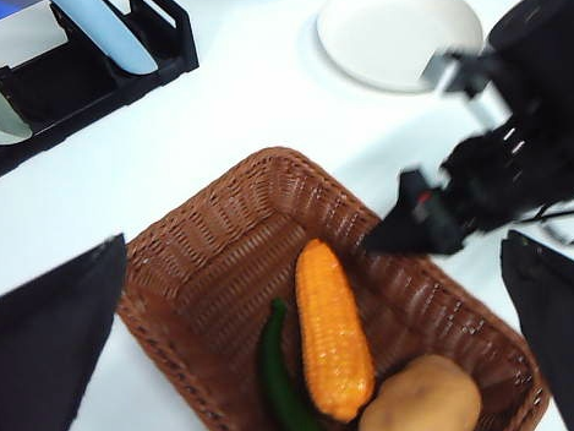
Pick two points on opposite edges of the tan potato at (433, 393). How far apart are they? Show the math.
Actual size ~ 7.0 cm
Opposite edges: (378, 393), (479, 393)
Size in the image = 479 - 378 = 101 px
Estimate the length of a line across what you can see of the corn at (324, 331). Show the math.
Actual size ~ 4.6 cm
Opposite edges: (302, 336), (360, 324)
Size in the image = sqrt((360 - 302)**2 + (336 - 324)**2) = 59 px
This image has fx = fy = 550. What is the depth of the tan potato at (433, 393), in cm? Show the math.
Depth = focal length * actual size / size in the image = 550 * 7.0 / 101 = 38.1 cm
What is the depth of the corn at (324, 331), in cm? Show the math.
Depth = focal length * actual size / size in the image = 550 * 4.6 / 59 = 42.9 cm
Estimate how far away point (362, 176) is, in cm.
57.2
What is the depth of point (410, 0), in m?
0.749
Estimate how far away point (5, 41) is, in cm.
68.2
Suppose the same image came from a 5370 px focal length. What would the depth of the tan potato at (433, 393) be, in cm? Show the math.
Depth = focal length * actual size / size in the image = 5370 * 7.0 / 101 = 372.2 cm
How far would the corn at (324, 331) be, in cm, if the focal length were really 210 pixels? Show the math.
Depth = focal length * actual size / size in the image = 210 * 4.6 / 59 = 16.4 cm
